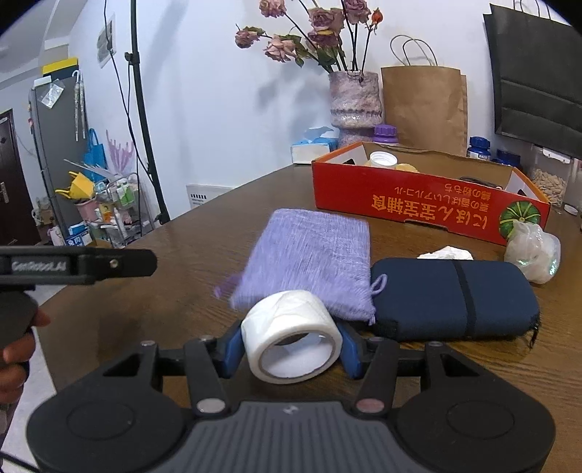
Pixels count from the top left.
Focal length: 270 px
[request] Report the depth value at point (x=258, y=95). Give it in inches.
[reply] I'd say 31.1 inches.
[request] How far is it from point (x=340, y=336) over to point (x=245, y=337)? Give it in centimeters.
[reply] My estimate is 4.3 centimeters.
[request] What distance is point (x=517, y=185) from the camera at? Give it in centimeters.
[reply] The camera is 32.3 centimeters from point (x=517, y=185).
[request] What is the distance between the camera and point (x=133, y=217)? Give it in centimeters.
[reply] 152.1 centimeters from the camera.
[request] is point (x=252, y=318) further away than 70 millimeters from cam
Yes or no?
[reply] yes
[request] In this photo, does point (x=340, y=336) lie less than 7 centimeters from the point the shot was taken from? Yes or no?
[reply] no
